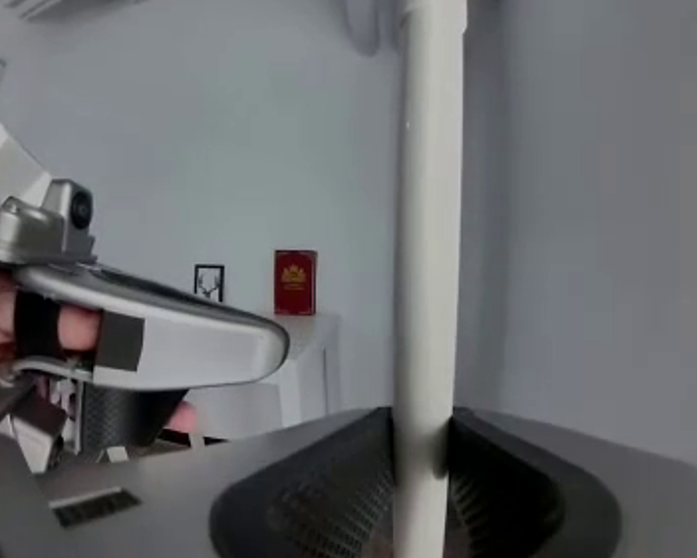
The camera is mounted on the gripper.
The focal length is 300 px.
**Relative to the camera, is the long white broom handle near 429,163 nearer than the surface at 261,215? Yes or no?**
Yes.

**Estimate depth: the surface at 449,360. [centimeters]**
~9.2 cm.

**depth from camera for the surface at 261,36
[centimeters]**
~136.8 cm.

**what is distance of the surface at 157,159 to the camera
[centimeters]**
~150.3 cm.

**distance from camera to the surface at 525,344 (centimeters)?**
~65.3 cm.

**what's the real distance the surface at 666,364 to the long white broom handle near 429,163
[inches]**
~14.4 in.

